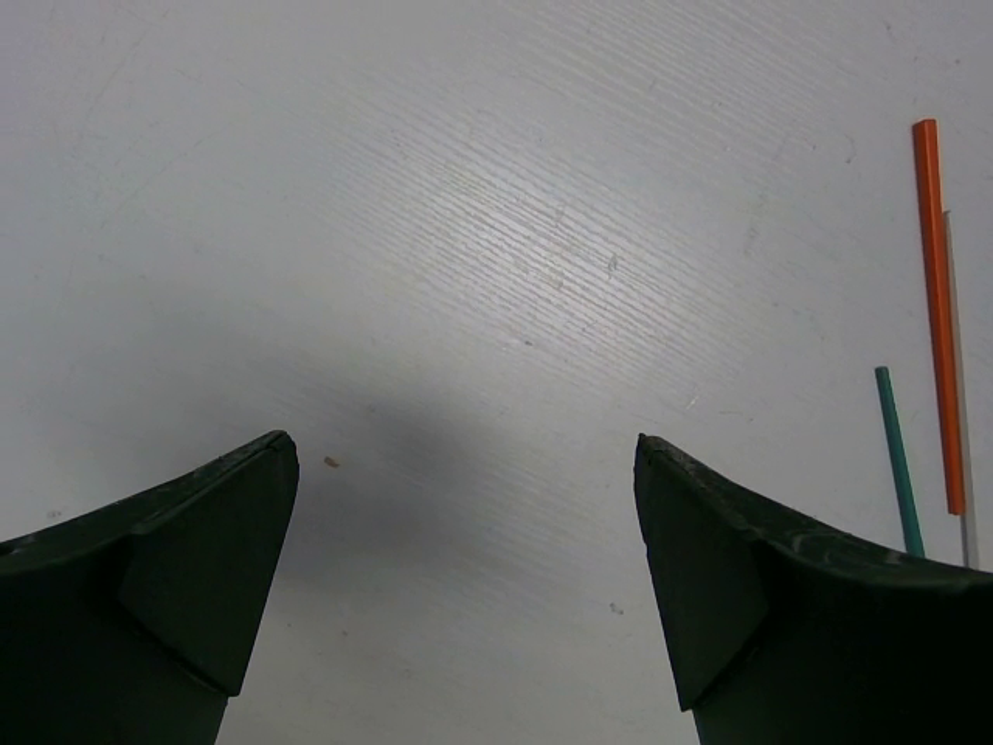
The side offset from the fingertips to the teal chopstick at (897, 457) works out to eight inches to the right.
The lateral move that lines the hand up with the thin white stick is ten inches to the right.
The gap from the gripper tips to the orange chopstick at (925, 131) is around eleven inches.
